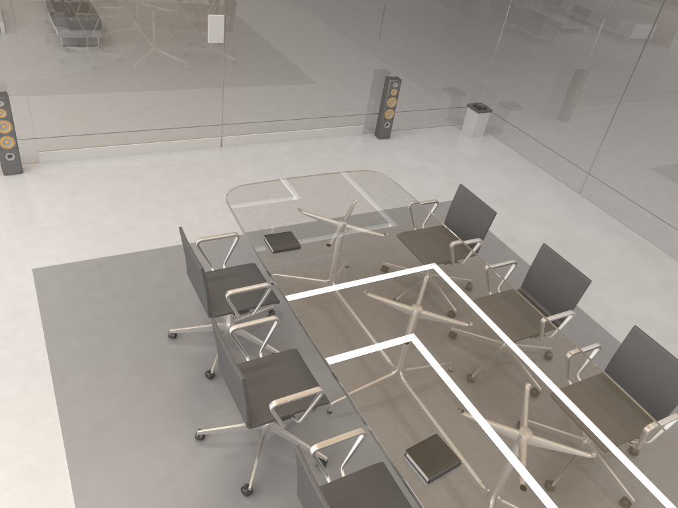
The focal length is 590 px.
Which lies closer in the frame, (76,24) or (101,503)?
(101,503)

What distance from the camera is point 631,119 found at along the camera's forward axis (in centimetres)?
572

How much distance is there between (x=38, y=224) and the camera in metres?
4.60

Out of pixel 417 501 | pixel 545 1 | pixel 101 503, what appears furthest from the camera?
pixel 545 1

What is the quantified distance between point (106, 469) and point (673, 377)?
9.91ft

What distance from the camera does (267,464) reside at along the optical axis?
3.18 meters

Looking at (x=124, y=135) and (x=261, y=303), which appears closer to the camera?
(x=261, y=303)

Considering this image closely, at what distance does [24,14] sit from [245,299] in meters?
3.05

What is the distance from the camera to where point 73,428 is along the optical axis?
3.18 metres

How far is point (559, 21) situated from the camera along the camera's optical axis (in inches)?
246

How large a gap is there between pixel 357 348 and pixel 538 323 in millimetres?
1106

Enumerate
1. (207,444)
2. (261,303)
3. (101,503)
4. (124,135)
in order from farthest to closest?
1. (124,135)
2. (261,303)
3. (207,444)
4. (101,503)

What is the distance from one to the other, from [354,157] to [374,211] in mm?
2407

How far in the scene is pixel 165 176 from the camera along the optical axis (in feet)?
18.0

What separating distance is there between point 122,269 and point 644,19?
5.10m

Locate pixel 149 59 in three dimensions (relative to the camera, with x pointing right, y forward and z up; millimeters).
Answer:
(-1693, 5258, 1746)

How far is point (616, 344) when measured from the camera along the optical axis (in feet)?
14.5

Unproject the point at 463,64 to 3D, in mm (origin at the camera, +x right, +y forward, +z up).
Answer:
(1488, 7003, 2262)

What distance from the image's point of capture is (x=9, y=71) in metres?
4.81

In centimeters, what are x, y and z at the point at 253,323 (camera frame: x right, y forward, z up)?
(-45, 312, -37)

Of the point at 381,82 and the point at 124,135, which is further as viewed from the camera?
the point at 381,82

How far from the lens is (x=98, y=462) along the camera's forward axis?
3.04m

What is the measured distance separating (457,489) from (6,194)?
4326mm
